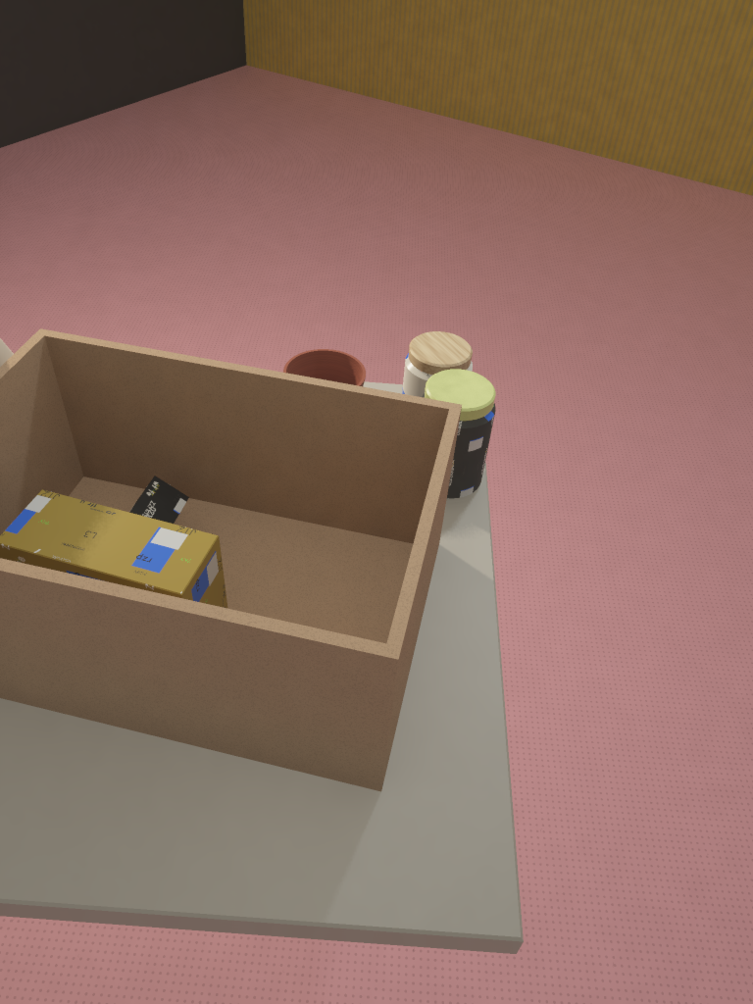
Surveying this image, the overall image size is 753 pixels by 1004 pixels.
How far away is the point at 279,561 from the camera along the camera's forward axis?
72.8cm

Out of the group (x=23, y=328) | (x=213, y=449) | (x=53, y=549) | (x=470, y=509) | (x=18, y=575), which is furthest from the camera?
(x=23, y=328)

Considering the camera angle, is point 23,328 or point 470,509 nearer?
point 470,509

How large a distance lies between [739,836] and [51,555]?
51.19 inches

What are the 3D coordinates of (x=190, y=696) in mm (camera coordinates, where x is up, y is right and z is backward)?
(-136, -130, -543)

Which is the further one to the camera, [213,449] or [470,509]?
[470,509]

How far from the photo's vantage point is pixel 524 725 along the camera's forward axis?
1.500 m

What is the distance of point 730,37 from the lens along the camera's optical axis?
10.485 feet

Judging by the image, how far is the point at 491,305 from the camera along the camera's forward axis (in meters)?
2.654

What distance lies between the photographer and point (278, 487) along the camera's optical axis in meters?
0.743

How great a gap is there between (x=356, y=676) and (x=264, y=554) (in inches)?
10.93

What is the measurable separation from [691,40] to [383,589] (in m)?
3.528

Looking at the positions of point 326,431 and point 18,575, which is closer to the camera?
point 18,575

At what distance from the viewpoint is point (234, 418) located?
2.283 feet

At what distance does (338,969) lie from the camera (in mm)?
1181

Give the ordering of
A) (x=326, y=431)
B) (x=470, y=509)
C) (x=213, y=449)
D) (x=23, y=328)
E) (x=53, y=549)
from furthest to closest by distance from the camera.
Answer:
(x=23, y=328)
(x=470, y=509)
(x=213, y=449)
(x=326, y=431)
(x=53, y=549)

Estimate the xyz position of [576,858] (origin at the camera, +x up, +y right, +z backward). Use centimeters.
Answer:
(-60.8, 34.0, -132.1)

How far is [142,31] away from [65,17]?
46.7 cm

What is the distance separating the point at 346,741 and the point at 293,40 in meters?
4.602

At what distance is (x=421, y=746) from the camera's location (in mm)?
603

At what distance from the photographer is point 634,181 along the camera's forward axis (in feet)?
11.579

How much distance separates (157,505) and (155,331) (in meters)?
1.866

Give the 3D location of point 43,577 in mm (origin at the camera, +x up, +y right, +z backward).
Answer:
(-48, -209, -487)
